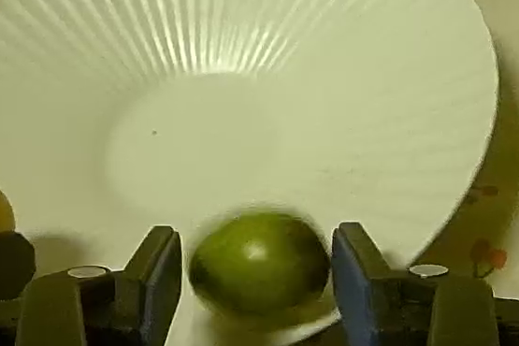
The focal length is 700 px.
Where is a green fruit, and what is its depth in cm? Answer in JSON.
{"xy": [258, 266], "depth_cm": 13.0}
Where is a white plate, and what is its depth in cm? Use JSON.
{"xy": [201, 63], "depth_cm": 28.2}
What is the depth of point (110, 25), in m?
0.29
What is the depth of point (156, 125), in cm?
26.7
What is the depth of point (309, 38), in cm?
26.9
